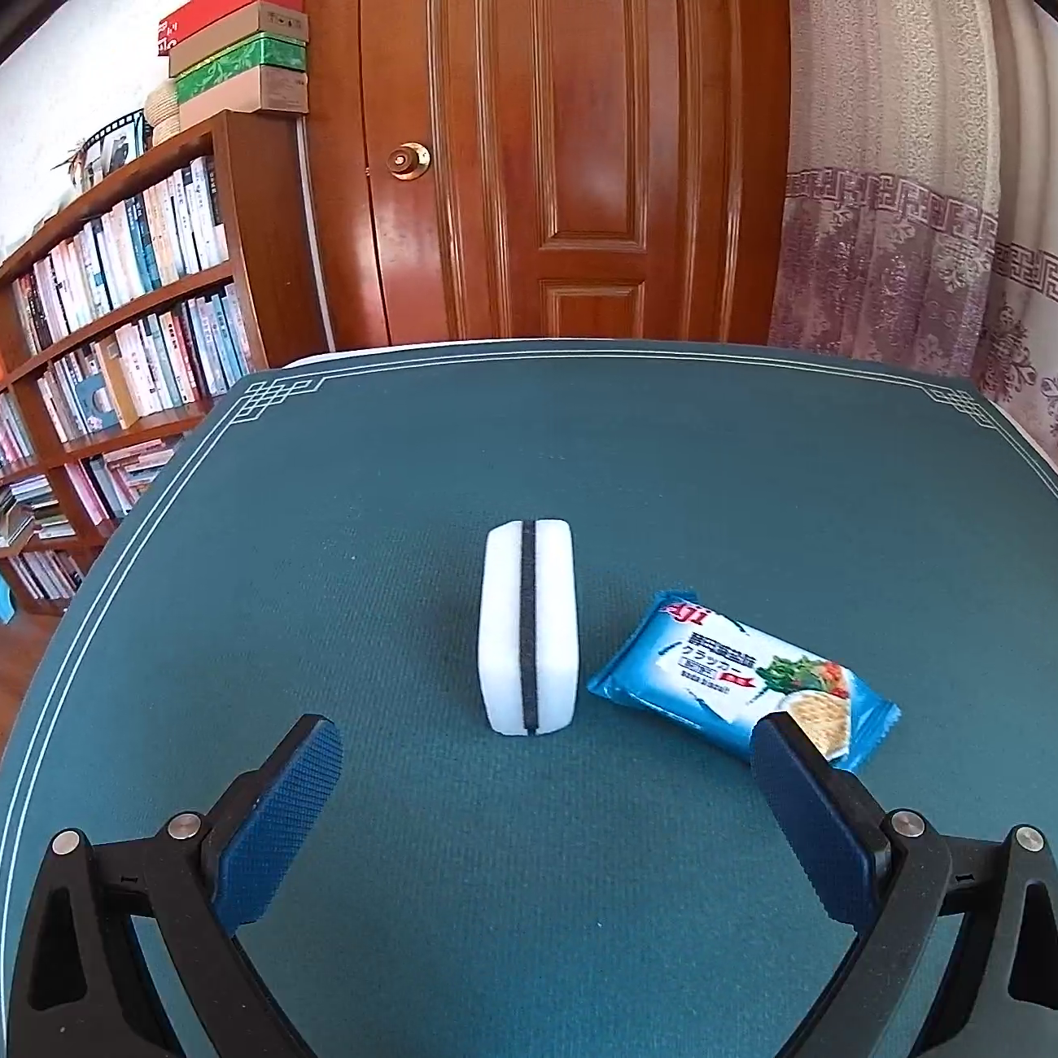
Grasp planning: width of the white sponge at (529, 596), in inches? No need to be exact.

1 inch

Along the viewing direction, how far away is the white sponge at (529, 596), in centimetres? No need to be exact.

15 centimetres

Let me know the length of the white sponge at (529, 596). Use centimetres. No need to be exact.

7 centimetres

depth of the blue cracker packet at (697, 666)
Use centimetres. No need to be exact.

16 centimetres

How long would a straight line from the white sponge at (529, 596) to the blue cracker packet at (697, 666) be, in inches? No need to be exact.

2 inches

